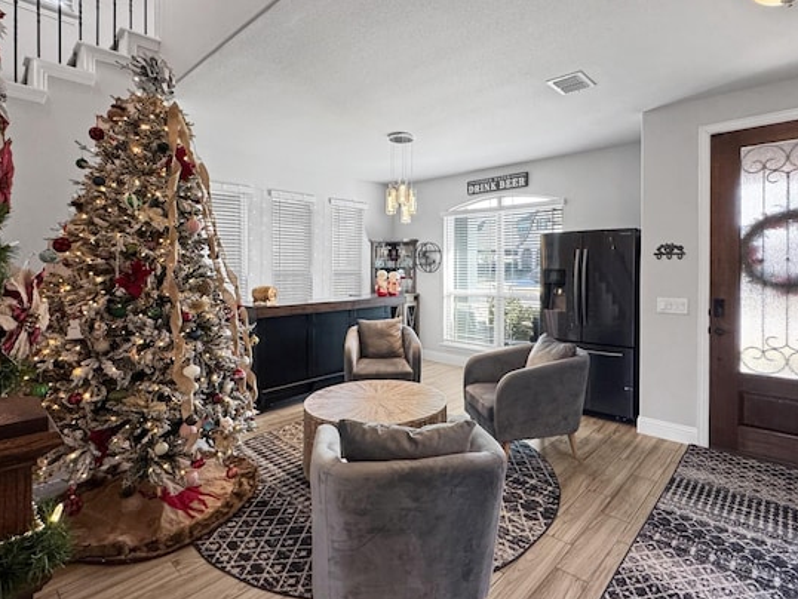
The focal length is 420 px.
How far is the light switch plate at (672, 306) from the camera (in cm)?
345.3
